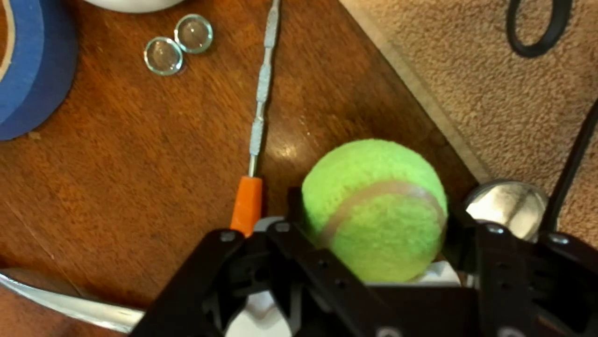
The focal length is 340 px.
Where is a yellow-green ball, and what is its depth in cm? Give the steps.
Location: (385, 242)
Opposite edges: (321, 159), (436, 255)
Apparent span = sqrt((436 - 321)^2 + (255 - 159)^2) = 150 px
Physical span ≈ 6.1 cm
Distance = focal length * physical span / apparent span = 340 * 6.1 / 150 = 13.8 cm
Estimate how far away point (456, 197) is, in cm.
17.7
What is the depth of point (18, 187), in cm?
19.7
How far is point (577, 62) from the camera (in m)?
0.160
